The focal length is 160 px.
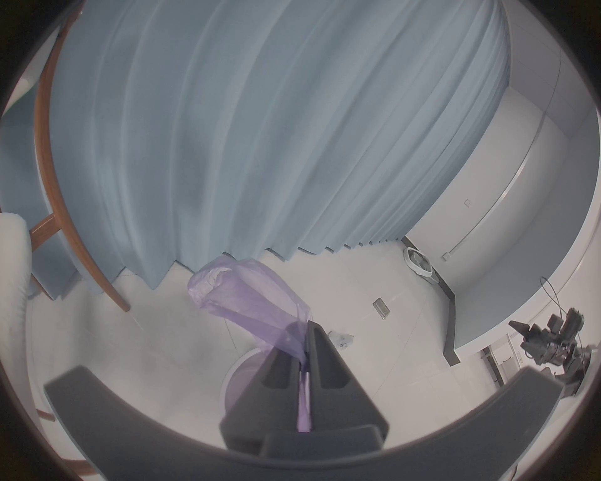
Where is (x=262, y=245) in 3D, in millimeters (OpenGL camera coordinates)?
(-132, -15, -560)

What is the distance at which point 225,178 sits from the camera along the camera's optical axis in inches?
13.11

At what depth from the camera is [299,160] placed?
0.37 meters

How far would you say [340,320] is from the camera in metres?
0.70

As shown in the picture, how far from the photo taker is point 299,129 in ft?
1.08

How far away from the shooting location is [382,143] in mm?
531

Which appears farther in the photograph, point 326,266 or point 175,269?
point 326,266

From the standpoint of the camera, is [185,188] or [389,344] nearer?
[185,188]

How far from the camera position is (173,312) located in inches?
16.28

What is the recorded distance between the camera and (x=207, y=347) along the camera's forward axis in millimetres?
399

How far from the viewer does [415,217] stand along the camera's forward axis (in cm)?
154.9

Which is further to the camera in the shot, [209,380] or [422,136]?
[422,136]

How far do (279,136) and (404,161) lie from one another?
2.134ft

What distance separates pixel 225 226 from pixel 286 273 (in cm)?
37.7

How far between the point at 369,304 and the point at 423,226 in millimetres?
1535

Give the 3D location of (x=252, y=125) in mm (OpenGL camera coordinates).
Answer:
(-105, 252, -301)

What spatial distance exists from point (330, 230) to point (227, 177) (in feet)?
1.85

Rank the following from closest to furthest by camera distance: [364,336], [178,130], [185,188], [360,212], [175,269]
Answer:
[178,130], [185,188], [175,269], [364,336], [360,212]

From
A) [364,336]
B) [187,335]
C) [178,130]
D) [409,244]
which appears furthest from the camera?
[409,244]

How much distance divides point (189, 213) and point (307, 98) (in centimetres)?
38.2

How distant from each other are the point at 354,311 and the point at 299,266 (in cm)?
36.8

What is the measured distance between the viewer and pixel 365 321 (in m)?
0.76

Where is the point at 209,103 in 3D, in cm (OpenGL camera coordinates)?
(-15.3, 23.3, -20.0)
